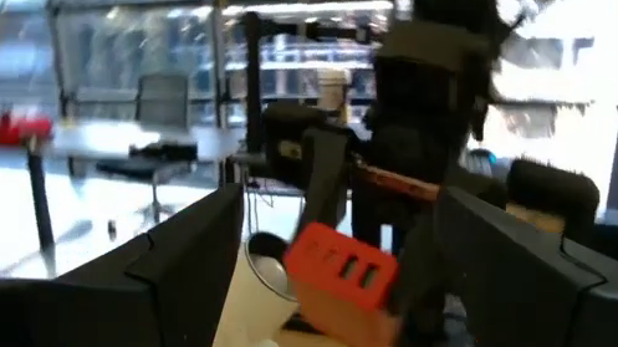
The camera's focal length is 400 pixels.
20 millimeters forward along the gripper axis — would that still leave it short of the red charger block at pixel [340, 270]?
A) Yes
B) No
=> A
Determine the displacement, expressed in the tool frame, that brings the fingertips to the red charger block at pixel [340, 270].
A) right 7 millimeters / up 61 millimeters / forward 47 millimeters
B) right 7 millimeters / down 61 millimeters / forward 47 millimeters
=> B
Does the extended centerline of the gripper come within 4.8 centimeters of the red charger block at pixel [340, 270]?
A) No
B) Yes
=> A
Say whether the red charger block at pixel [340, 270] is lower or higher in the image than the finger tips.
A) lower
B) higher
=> A
